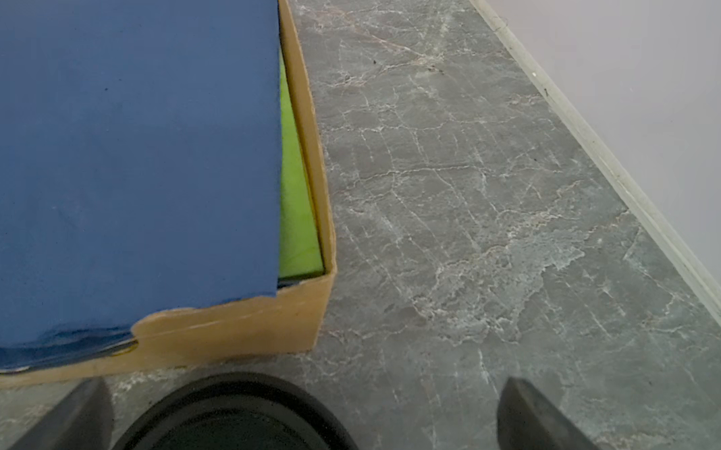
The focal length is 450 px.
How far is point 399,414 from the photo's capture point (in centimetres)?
18.7

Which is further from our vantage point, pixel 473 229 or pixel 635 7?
pixel 635 7

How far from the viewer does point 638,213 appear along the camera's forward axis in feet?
0.901

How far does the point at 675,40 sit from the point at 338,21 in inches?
8.29

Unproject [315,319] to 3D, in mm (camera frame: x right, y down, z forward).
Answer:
(-17, 30, 167)

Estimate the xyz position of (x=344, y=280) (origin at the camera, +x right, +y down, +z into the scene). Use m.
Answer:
(-0.008, 0.022, 0.210)

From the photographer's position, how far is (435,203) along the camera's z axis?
0.805 ft

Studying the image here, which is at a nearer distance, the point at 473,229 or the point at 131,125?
the point at 131,125

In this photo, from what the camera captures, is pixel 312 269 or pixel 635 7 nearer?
pixel 312 269

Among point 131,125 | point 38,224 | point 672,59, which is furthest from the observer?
point 672,59

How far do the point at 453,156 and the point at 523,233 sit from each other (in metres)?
0.053

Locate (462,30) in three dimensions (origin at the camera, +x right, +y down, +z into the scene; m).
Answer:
(0.078, -0.142, 0.347)

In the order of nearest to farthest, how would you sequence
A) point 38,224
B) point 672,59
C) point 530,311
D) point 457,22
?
point 38,224, point 530,311, point 672,59, point 457,22

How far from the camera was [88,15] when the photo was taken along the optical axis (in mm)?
203

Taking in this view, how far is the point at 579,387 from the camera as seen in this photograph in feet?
0.687

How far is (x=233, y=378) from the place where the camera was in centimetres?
15.6

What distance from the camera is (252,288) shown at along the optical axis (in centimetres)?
13.6

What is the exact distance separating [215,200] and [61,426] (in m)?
0.092

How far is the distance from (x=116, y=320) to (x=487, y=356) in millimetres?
145

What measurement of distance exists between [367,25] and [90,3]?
190 mm

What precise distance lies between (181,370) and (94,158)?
0.270 feet

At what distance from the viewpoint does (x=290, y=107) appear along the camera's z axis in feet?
0.671

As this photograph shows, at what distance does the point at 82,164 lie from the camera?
6.26 inches
